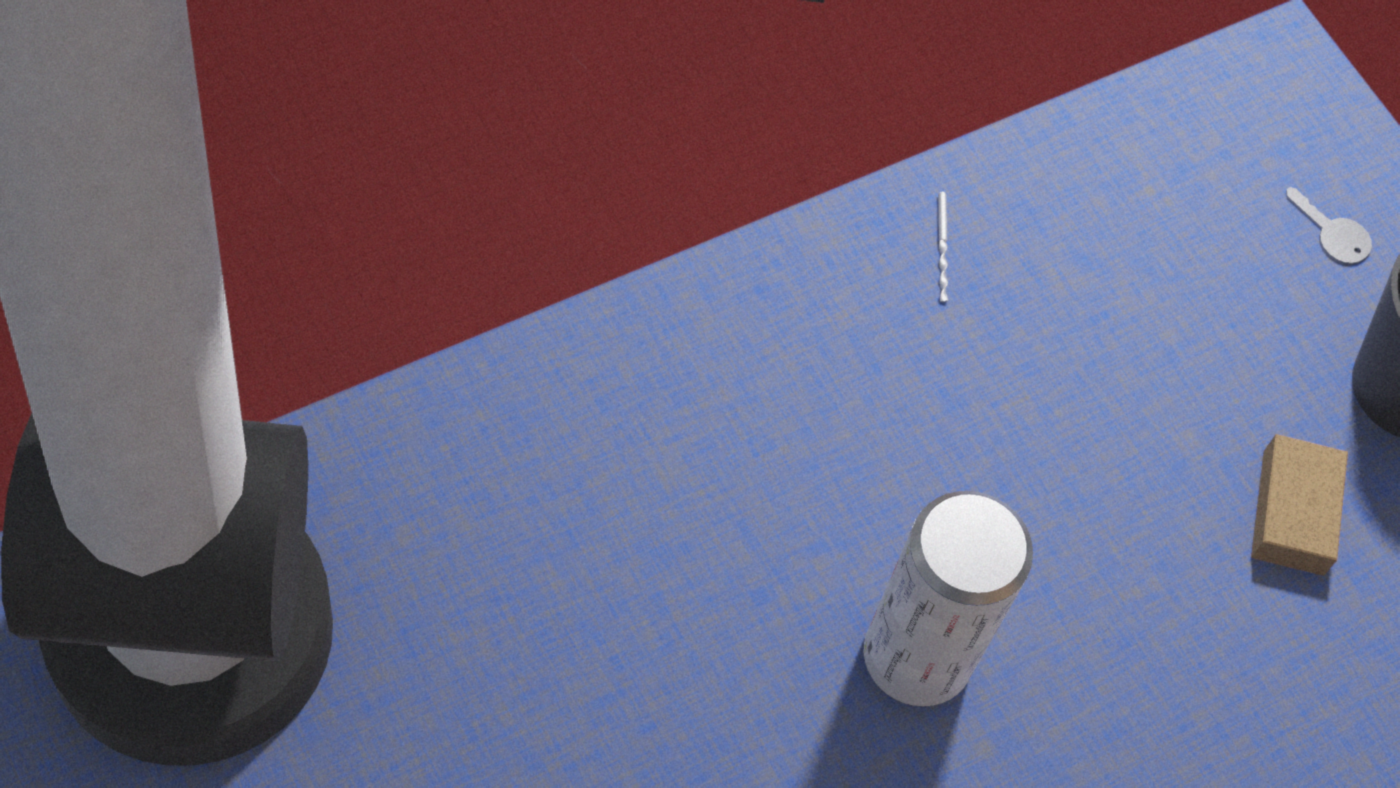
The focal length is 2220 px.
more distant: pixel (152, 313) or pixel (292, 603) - pixel (292, 603)
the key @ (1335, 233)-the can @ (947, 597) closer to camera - the can
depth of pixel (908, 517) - 43.0 inches
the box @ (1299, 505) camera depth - 43.0 inches
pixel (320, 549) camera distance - 41.5 inches
